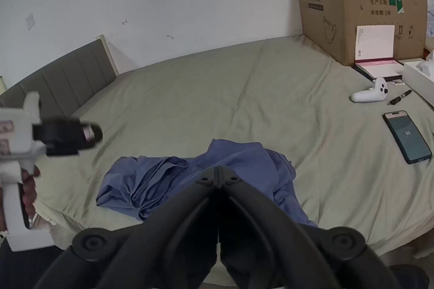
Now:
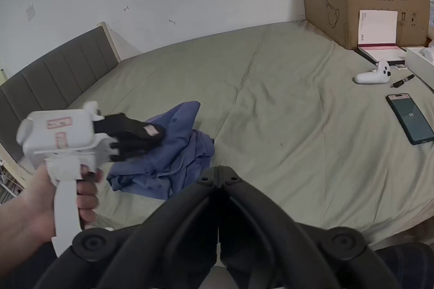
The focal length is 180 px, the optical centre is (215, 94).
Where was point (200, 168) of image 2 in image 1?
hidden
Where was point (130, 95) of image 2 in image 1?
[127, 111]
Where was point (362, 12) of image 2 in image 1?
[359, 28]
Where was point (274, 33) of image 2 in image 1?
[272, 49]
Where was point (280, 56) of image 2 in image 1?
[277, 73]
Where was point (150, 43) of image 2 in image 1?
[148, 57]
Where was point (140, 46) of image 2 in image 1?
[138, 60]
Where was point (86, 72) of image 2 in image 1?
[84, 85]
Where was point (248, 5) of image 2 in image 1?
[246, 20]
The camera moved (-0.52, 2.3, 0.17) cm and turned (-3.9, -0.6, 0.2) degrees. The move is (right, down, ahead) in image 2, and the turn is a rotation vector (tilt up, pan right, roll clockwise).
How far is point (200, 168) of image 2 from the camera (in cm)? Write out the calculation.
Same point in image 1: hidden, so can't triangulate
Depth by eye ≈ 30.1 cm
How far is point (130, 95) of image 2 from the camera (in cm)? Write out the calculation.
Same point in image 1: (127, 111)
Lens distortion: too large to triangulate
Depth by eye ≈ 70.1 cm
